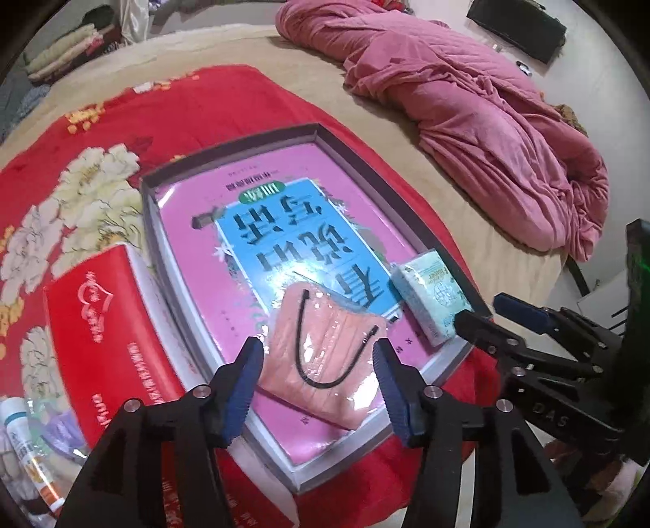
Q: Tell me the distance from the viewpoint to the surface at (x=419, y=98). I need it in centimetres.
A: About 33.4 centimetres.
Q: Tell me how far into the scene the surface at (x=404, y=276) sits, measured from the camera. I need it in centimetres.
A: 20.6 centimetres or so.
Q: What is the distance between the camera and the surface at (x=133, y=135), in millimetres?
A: 251 millimetres.
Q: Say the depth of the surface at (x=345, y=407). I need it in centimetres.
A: 15.9 centimetres from the camera.
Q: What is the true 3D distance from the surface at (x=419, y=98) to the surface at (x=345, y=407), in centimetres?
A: Close to 47.1 centimetres.
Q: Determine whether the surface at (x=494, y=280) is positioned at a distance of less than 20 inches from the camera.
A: yes
